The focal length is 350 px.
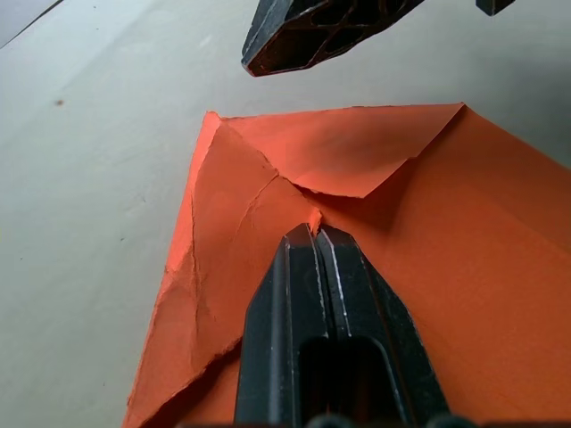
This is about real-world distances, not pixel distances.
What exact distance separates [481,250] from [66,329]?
0.120 meters

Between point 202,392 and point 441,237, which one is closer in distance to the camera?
point 202,392

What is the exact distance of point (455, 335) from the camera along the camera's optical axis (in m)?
0.087

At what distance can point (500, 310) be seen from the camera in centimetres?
8.8

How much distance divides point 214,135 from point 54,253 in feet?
0.217

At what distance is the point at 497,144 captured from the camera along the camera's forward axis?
0.386 feet

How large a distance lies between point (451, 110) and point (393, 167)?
0.121 ft

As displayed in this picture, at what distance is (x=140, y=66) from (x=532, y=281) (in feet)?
0.578

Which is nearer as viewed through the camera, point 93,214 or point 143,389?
point 143,389

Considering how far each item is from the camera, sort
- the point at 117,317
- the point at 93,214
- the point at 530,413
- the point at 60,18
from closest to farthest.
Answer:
the point at 530,413, the point at 117,317, the point at 93,214, the point at 60,18

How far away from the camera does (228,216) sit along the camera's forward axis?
10.5 cm

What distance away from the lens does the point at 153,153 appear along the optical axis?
13.3 centimetres

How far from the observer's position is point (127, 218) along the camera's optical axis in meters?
0.118

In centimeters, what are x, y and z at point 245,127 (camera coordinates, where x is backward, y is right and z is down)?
(-13.3, -1.5, -3.2)

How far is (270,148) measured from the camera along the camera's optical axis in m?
0.125

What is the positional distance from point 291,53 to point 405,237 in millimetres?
62

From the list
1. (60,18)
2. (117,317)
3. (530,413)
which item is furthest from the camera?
(60,18)

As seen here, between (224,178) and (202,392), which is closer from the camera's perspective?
(202,392)

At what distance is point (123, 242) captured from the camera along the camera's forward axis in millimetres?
113

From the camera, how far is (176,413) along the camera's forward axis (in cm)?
7.8

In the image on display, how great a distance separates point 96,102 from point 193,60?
0.155 ft

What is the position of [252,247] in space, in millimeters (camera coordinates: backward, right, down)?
(-99, -9, 10)

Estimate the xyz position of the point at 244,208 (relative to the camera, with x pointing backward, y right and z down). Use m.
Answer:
(-0.107, -0.013, -0.001)
